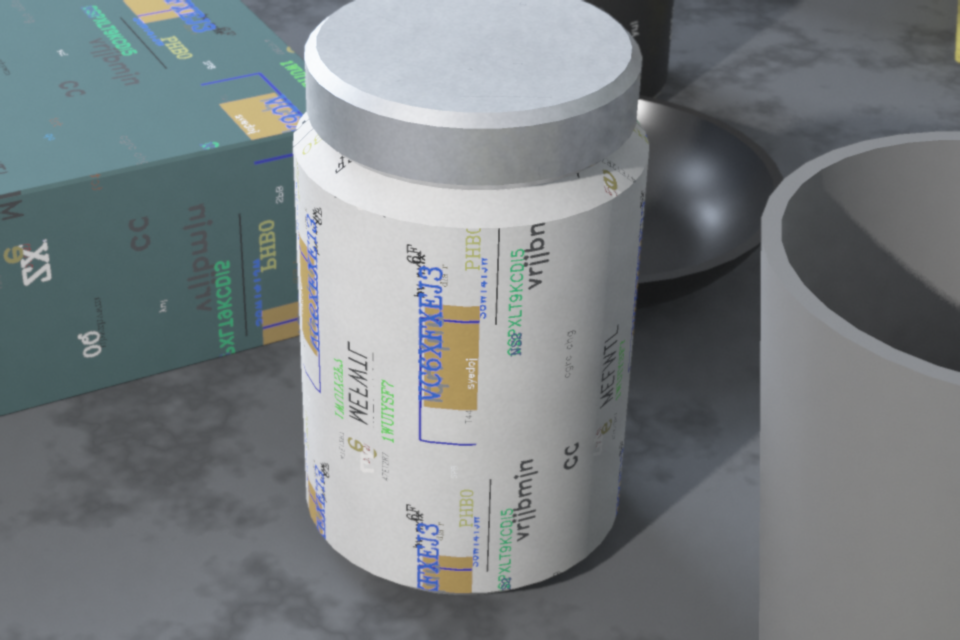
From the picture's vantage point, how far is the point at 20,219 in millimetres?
386

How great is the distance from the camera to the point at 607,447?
0.354 meters

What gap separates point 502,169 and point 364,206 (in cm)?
2.6

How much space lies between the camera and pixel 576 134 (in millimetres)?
308

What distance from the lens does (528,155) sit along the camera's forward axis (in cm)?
30.5

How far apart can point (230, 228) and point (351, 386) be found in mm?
91

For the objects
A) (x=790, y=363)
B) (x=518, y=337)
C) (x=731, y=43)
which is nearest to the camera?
(x=790, y=363)

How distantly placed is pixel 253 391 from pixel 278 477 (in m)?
0.034

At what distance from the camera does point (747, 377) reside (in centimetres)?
43.0

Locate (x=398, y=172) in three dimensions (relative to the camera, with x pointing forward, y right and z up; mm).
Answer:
(308, -14, 26)

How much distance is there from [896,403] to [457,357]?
3.99 inches

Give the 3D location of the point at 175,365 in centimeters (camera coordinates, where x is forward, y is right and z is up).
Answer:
(42.6, -7.3, -1.1)

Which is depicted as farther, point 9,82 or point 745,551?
point 9,82

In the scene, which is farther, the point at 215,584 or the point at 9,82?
the point at 9,82

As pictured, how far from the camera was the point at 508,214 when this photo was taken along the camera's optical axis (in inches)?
12.18

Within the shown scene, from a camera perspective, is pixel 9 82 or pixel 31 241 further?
pixel 9 82

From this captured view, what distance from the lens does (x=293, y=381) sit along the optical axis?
0.424m

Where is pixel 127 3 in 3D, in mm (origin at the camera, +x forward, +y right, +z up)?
(469, -93, 84)

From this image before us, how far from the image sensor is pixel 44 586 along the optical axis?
362mm

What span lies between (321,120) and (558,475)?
0.084m

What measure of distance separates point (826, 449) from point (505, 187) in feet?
0.264

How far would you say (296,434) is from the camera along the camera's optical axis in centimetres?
40.7

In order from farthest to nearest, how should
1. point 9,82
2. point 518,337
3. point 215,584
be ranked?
1. point 9,82
2. point 215,584
3. point 518,337
